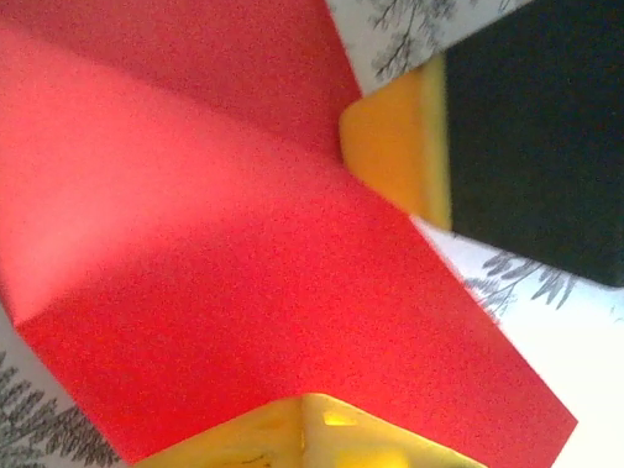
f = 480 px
Give the depth of the point at (98,376) relative to the camera. Answer: about 9.9 cm
Give me the difference in range between the point at (261,374) and the point at (72,174), the first being farther. Answer: about 2.1 cm
How far is the point at (263,26) from me, looking through this camera? Answer: about 11.8 cm
Please give distance of the point at (263,26) from the point at (304,141). Answer: about 2.9 cm
